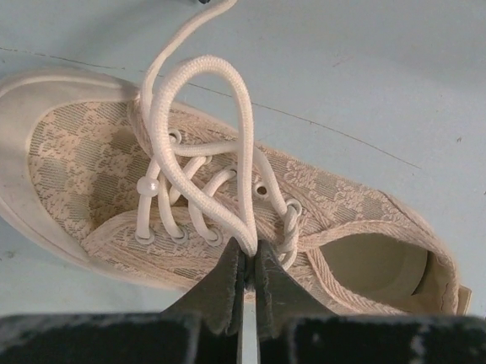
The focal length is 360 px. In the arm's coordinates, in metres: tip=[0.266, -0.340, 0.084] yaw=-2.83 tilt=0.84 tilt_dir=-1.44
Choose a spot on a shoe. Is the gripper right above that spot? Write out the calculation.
Shoe: pixel (87, 147)
Spot straight below the gripper: (228, 225)
Error right in the image ≈ -0.070 m
Error up in the image ≈ 0.043 m
Image right, in the arm's axes = (cos(yaw), sin(yaw)) = (cos(-2.83), sin(-2.83)) = (-0.952, -0.307)
Image up, in the arm's axes = (-sin(yaw), cos(yaw)) = (0.307, -0.952)
Move = error right × image right + error up × image up = -0.070 × (-0.952, -0.307) + 0.043 × (0.307, -0.952) = (0.080, -0.019) m
Goal = tip + move = (0.266, -0.340) + (0.080, -0.019) = (0.346, -0.359) m
Distance to move = √(0.080² + (-0.019)²) = 0.082 m
Lined up (within 0.02 m)? 0.082 ≥ 0.02, so no
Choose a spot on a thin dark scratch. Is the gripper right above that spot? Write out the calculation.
Thin dark scratch: pixel (8, 50)
Spot straight below the gripper: (228, 225)
Error right in the image ≈ -0.118 m
Error up in the image ≈ 0.097 m
Image right, in the arm's axes = (cos(yaw), sin(yaw)) = (cos(-2.83), sin(-2.83)) = (-0.952, -0.307)
Image up, in the arm's axes = (-sin(yaw), cos(yaw)) = (0.307, -0.952)
Move = error right × image right + error up × image up = -0.118 × (-0.952, -0.307) + 0.097 × (0.307, -0.952) = (0.142, -0.056) m
Goal = tip + move = (0.266, -0.340) + (0.142, -0.056) = (0.408, -0.396) m
Distance to move = √(0.142² + (-0.056)²) = 0.153 m
Lined up (within 0.02 m)? 0.153 ≥ 0.02, so no
